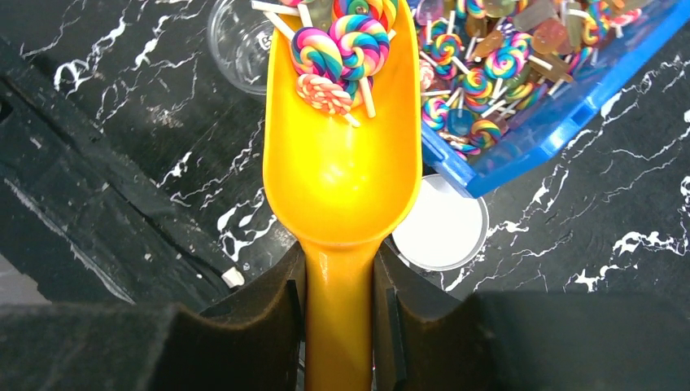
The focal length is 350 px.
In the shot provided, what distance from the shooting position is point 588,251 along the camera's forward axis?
31.8 centimetres

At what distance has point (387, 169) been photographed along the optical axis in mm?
139

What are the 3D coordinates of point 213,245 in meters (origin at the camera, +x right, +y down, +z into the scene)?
(-0.124, 0.044, 0.331)

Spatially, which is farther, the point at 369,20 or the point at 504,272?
the point at 504,272

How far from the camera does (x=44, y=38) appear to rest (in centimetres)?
32.6

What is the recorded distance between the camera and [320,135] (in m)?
0.150

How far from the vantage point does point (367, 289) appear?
11.6 cm

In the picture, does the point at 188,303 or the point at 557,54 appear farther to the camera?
the point at 188,303

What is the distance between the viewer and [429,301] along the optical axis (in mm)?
78

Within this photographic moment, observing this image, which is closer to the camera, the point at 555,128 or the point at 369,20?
the point at 369,20

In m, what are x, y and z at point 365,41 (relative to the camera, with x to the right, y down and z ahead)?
(0.008, -0.060, 0.135)

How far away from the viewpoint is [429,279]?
32.2cm

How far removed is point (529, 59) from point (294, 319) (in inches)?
10.47

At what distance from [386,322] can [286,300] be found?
2.5 centimetres

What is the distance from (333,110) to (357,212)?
4.5 centimetres

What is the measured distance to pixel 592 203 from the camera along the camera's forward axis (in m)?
0.317

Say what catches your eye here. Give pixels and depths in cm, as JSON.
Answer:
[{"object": "white lid", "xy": [439, 225], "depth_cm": 31.6}, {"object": "orange scoop", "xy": [342, 163], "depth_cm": 14.9}]

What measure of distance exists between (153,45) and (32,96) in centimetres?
13.0
